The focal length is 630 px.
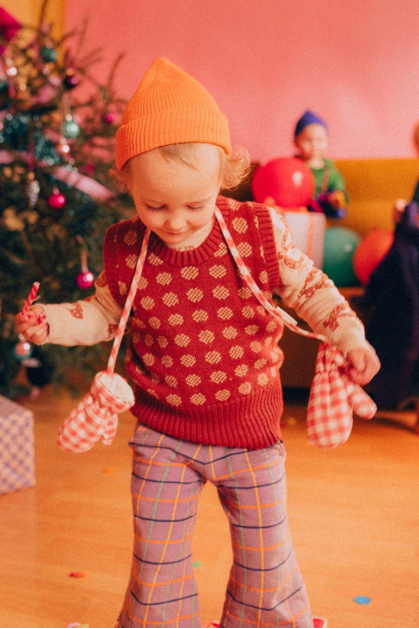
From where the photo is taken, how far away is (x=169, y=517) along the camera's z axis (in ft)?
2.81

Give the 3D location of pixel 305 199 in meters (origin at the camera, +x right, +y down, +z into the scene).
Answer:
(0.35, -0.42, 2.29)

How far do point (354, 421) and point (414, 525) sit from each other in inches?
27.5

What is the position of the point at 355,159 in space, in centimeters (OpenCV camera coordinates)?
(60, -64, 260)

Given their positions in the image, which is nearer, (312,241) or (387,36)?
(312,241)

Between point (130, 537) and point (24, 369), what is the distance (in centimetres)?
143

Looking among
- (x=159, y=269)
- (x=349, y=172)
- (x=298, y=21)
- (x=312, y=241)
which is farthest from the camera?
(x=298, y=21)

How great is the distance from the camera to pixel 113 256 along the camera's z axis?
875 millimetres

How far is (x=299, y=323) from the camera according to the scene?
82.1 inches

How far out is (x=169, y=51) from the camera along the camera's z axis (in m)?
3.32

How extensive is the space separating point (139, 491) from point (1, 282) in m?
1.16

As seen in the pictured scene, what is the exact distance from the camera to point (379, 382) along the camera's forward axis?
1874mm

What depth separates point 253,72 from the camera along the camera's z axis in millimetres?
3143

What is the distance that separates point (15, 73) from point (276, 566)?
1.52 metres

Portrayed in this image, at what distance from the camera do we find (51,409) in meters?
2.15

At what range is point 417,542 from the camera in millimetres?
1321

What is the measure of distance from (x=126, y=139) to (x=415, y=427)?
153cm

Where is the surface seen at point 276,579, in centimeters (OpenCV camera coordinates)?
(9, 36, 87)

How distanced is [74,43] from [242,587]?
338 centimetres

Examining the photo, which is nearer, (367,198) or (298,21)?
(367,198)

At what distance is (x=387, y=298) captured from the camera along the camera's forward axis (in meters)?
1.88

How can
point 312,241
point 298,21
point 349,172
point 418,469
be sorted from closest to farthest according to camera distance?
point 418,469 < point 312,241 < point 349,172 < point 298,21
